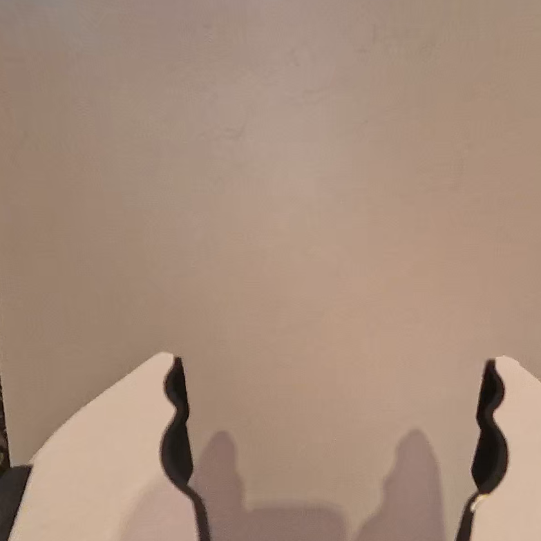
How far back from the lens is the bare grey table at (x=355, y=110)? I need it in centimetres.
35.4 centimetres
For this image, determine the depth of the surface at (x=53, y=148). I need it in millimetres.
385 millimetres
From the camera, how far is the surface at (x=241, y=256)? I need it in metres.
0.302 metres
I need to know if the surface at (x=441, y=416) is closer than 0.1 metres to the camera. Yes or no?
no
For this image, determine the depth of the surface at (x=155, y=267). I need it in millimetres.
310 millimetres
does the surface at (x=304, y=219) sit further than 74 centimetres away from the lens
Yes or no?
no
